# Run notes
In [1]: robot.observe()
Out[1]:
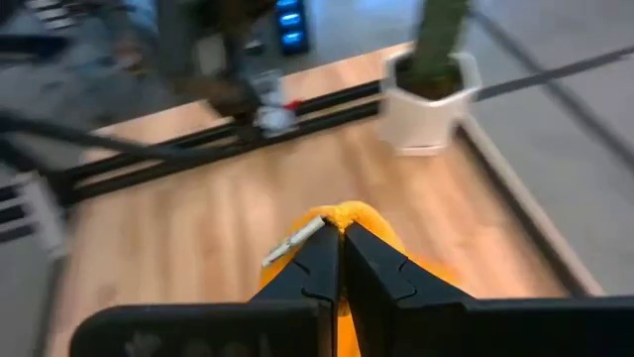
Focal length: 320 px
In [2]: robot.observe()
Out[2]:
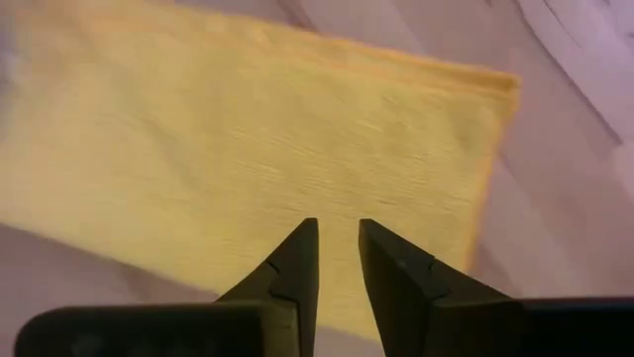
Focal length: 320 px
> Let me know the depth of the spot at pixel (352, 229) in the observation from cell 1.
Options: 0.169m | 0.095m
0.095m
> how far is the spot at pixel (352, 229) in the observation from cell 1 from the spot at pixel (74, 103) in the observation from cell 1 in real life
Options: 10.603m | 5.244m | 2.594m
2.594m
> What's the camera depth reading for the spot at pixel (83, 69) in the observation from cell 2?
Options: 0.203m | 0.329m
0.203m
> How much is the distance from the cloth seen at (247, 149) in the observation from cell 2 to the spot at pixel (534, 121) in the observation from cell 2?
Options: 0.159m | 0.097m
0.159m
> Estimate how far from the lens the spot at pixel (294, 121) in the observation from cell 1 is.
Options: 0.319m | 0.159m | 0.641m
0.641m
